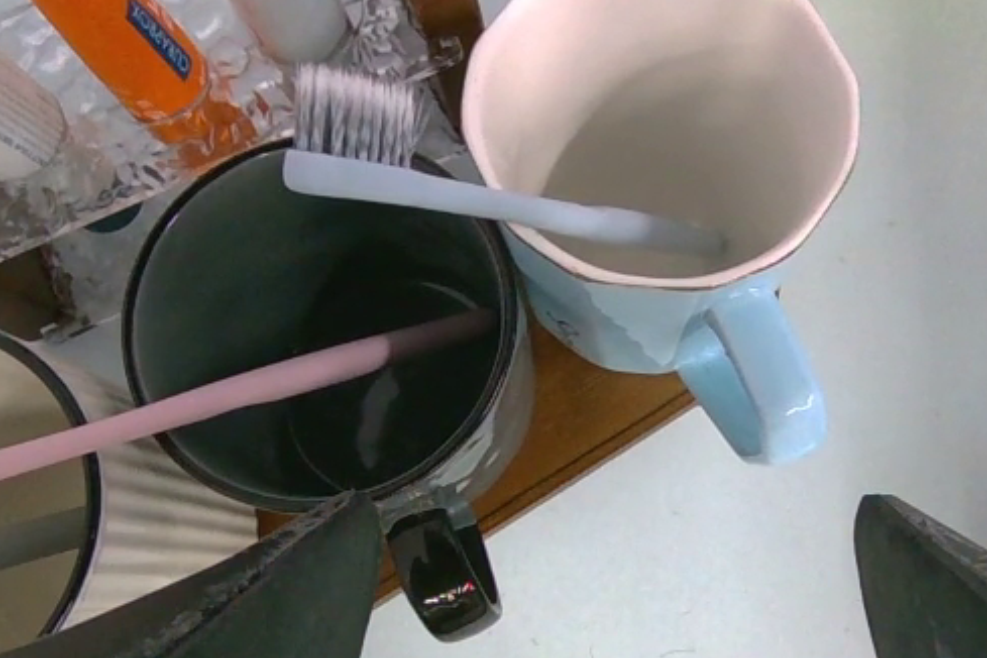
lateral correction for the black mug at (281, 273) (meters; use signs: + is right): -0.096
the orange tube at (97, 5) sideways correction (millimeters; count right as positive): -131
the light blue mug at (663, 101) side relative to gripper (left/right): right
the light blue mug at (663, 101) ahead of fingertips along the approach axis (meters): 0.129
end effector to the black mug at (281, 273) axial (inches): 4.2
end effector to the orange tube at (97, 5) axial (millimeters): 138
